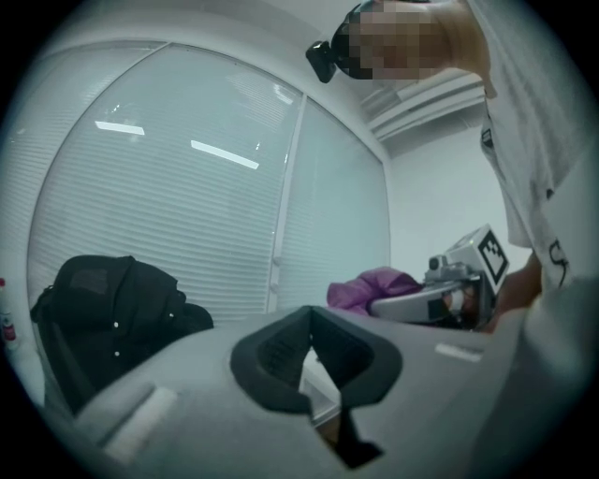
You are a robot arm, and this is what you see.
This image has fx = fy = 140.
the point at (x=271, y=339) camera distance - 6.2 centimeters
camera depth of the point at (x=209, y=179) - 45.5 centimeters
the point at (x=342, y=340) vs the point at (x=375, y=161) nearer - the point at (x=342, y=340)
